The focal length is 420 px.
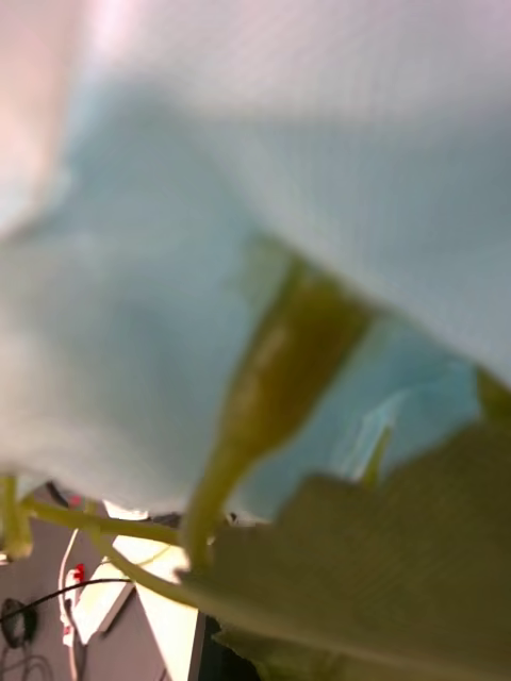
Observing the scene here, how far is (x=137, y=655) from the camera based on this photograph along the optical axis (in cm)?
119.6

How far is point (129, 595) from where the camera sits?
130.6 centimetres

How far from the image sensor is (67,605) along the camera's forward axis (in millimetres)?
1464

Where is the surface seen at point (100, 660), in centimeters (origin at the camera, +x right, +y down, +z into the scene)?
(-46.1, 98.5, 127.8)

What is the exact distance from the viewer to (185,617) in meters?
0.34

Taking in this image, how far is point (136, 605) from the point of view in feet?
4.17

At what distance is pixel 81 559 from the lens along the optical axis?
1542 millimetres

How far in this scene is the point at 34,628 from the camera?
1.52 m

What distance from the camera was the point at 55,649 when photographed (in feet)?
4.60

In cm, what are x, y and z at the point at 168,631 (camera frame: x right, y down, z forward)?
(-6.8, 24.3, 34.6)

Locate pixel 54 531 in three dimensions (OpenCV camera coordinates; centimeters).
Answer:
(-81.3, 79.1, 172.8)

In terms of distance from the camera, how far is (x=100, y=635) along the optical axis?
1.32m
